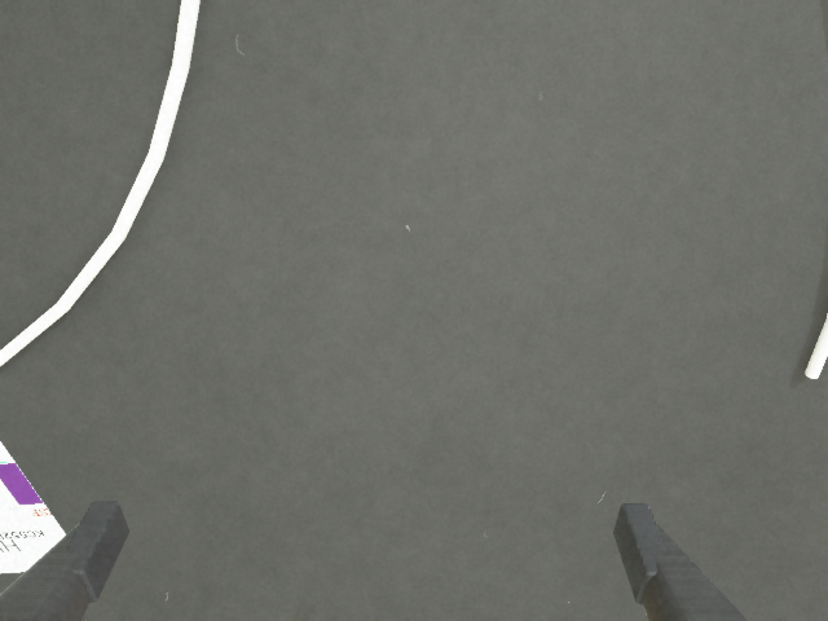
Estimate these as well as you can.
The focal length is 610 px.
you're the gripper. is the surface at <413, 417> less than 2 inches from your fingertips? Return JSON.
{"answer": false}
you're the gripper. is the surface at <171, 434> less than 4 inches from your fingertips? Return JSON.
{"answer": false}
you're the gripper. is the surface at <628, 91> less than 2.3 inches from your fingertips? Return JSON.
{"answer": false}
